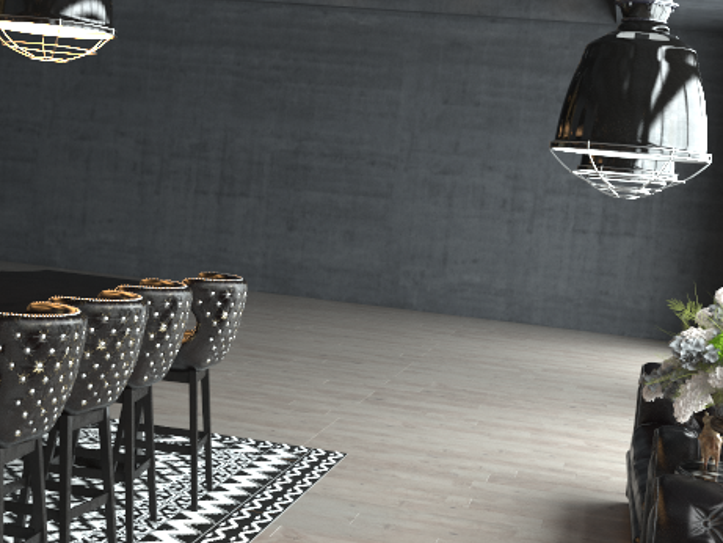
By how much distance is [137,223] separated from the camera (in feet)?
61.7

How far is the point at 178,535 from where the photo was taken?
5995 mm

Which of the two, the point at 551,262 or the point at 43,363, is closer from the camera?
the point at 43,363

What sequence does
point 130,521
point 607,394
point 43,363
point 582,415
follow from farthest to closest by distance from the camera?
point 607,394
point 582,415
point 130,521
point 43,363

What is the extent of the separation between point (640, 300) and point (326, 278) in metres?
3.99

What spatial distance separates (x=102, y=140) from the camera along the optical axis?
742 inches

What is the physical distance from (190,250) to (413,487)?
37.9 feet

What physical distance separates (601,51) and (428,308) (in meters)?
14.8

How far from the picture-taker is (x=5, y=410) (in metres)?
4.30

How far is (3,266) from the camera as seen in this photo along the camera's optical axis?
60.5ft

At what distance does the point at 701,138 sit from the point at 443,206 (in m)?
14.7

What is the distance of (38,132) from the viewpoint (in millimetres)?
19011

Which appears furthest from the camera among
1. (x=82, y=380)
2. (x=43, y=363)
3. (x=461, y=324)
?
(x=461, y=324)

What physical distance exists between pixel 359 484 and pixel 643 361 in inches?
319

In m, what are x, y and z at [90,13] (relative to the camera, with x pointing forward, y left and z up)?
(6.25, 1.23, 1.17)

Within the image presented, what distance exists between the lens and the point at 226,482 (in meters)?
7.12

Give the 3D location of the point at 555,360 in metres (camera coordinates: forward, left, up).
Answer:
(14.27, -1.96, -0.90)

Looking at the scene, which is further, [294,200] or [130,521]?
[294,200]

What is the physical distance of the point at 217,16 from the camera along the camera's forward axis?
18.5m

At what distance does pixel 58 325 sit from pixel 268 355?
794 centimetres

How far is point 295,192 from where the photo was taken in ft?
60.4

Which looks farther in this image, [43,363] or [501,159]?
[501,159]

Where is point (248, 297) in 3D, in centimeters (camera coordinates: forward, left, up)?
(1759, 144, -33)
